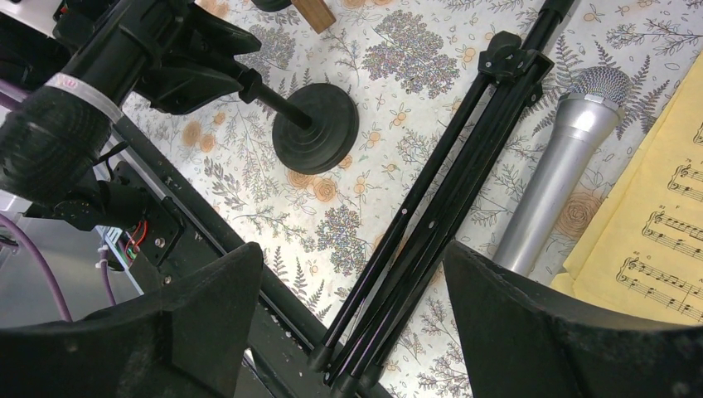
**What's the forward offset of the black microphone seen at column 55, row 133 from the fingertips along the tool axis?**
81 mm

**How far forward must the end effector still travel before its fingertips draw level with the silver microphone seen at column 589, row 108?**
152 mm

**110 mm forward along the gripper axis — would that still leave it short of the yellow sheet music seen at column 633, row 265? Reply YES or NO.**
NO

**What's the camera's distance to the black disc seen at column 313, row 148?**
413 mm

**Tell me whether the black microphone seen at column 55, row 133 sits left of the fingers. Reply YES or NO.**
YES

